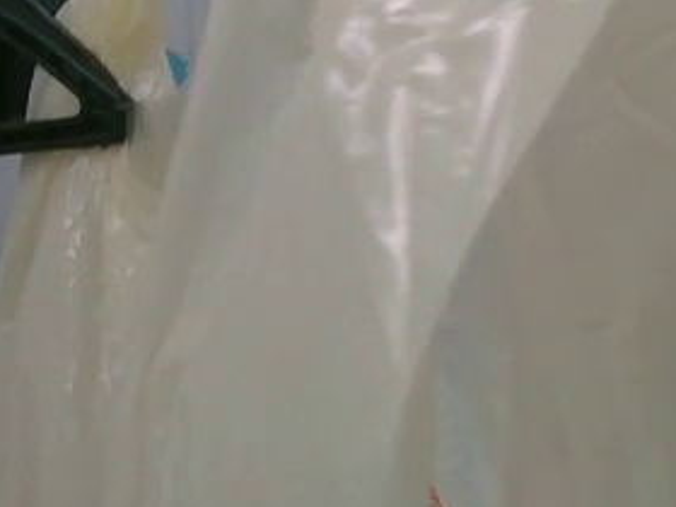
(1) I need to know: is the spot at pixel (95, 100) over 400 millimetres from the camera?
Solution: no
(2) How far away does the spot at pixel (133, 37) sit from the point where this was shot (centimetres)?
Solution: 27.1 centimetres or so.
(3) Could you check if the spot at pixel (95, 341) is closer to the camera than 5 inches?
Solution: no
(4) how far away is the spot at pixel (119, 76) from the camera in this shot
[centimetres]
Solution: The camera is 27.6 centimetres from the spot at pixel (119, 76).
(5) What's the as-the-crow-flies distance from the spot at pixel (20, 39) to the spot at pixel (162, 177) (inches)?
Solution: roughly 2.3 inches
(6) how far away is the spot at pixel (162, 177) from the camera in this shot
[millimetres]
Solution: Depth: 279 millimetres.
